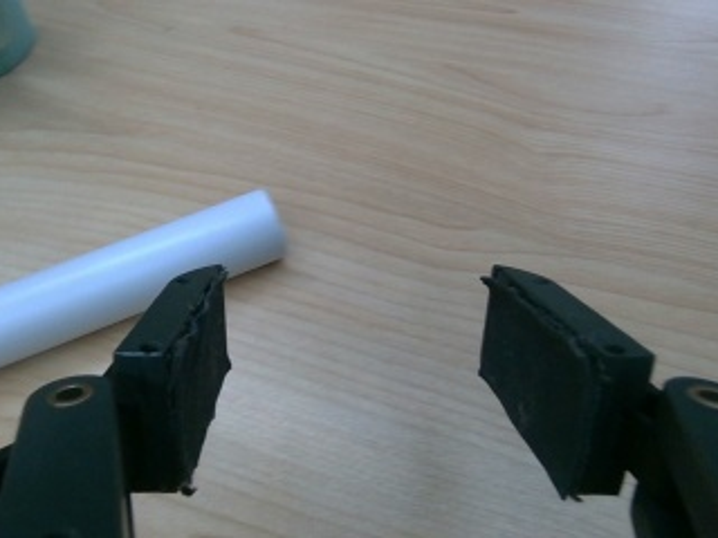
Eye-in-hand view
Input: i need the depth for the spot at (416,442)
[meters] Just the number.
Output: 0.145
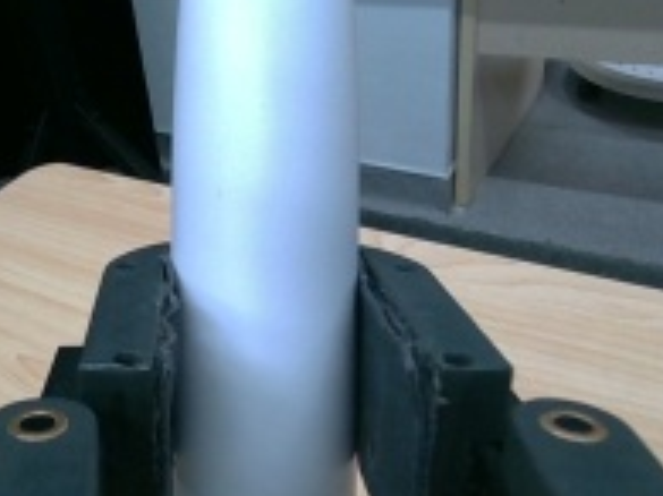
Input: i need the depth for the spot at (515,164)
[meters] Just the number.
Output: 1.690
